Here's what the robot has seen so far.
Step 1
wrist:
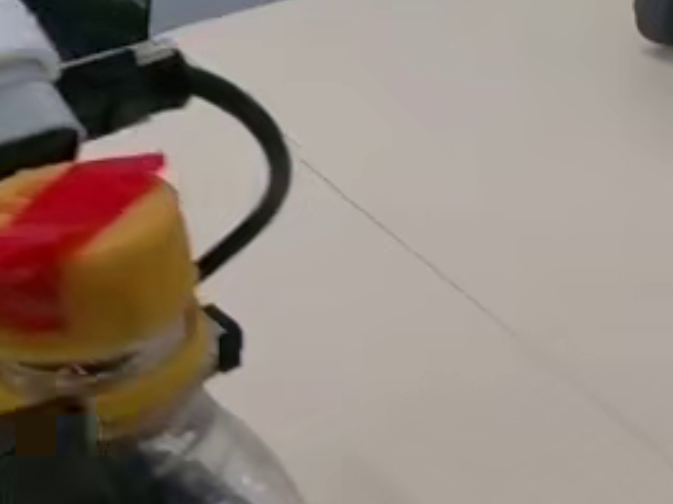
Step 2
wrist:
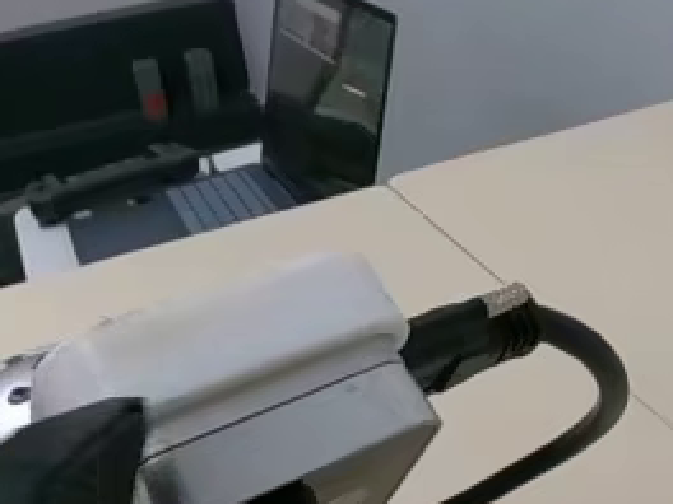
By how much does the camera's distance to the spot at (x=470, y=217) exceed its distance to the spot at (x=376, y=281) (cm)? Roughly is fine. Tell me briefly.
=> 51 centimeters, approximately.
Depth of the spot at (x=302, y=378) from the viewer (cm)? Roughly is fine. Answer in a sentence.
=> The camera is 12 centimeters from the spot at (x=302, y=378).
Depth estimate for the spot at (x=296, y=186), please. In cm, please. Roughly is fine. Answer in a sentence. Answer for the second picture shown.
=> That's 101 centimeters.
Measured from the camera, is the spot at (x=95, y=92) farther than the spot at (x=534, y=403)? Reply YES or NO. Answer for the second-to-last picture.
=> NO
